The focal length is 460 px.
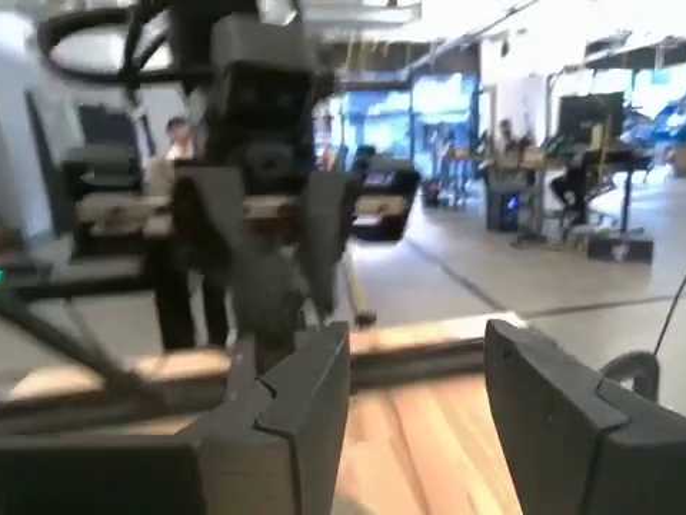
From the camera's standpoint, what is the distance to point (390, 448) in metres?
0.463

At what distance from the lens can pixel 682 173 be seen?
505.0 centimetres

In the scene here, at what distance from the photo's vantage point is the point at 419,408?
0.528 m

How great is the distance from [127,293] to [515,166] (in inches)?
175.76

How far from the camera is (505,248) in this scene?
170.80 inches

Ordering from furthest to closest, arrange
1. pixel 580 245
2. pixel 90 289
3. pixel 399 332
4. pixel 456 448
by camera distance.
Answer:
pixel 580 245 > pixel 90 289 > pixel 399 332 > pixel 456 448

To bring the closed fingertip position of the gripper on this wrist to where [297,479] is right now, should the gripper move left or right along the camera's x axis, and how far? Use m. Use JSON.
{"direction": "left", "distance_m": 0.024}

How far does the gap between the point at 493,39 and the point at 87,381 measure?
5.606m

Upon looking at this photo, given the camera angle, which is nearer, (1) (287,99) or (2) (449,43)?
(1) (287,99)

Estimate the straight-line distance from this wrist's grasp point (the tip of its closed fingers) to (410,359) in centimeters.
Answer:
52.0

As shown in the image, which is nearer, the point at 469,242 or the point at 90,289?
the point at 90,289

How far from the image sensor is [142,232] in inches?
9.87

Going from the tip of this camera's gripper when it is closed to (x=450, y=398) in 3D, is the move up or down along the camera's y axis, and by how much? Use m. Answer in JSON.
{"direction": "down", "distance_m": 0.149}

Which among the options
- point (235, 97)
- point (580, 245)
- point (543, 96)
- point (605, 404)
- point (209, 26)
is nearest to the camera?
point (605, 404)

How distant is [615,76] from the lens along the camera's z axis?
15.828 ft

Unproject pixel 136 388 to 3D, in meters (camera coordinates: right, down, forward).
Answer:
(-0.230, 0.147, 0.534)

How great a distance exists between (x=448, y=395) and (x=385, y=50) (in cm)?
536.1

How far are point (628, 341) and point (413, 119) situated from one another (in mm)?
3698

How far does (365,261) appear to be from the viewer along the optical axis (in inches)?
166.07

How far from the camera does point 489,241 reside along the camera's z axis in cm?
459.7

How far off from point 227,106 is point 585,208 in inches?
182.06

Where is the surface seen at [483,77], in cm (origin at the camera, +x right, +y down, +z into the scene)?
(163.4, -207.2, 524.7)

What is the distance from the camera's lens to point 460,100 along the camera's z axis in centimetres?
531.9

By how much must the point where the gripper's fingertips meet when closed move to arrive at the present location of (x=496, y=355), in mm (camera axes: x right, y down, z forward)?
(14, 2, -14)

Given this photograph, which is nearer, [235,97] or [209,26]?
[235,97]

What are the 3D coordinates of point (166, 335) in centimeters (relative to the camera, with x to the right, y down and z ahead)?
(-38.2, 17.0, 103.8)

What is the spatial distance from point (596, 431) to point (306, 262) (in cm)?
18.3
